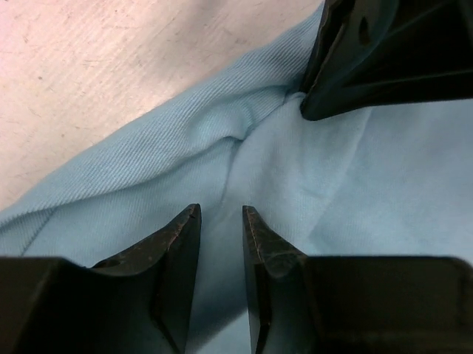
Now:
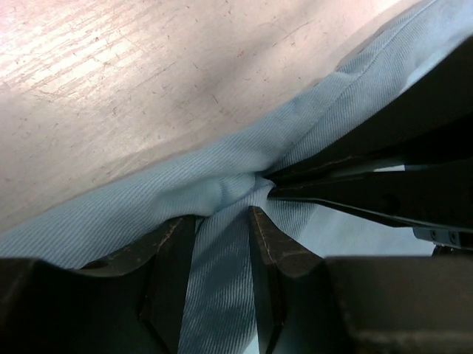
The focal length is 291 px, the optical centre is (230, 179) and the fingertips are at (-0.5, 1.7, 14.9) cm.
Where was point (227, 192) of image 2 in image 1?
[253, 111]
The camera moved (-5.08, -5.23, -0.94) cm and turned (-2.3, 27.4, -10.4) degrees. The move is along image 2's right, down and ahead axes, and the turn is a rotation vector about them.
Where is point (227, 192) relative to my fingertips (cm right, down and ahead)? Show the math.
Same point in image 1: (253, 111)
Lens distortion: small
Corrected for the turn = (253, 111) rotated by (2.3, -27.4, 10.4) degrees = (122, 85)
Disparity in y = 85 - 192 = -107 px
Pixels from centre = 85 - 179 = -94 px
Depth = (focal length * move down - pixels from centre * move ahead) / disparity = (291 * (-5.23) - (-94) * (-0.94)) / (-107) = (-1521.93 - 88.36) / (-107) = -1610.29 / (-107) = 15.0 cm
Right of the camera = (x - centre x) * depth / focal length = (227 - 230) * 15.0 / 291 = -0.2 cm
Down from the camera = (y - centre y) * depth / focal length = (192 - 179) * 15.0 / 291 = 0.7 cm
Offset = (right, down, depth) - fingertips = (-0.2, 0.7, 15.0) - (-0.5, 1.7, 14.9) = (0.3, -1.0, 0.1) cm
If I closed now, would that point be between the fingertips? maybe
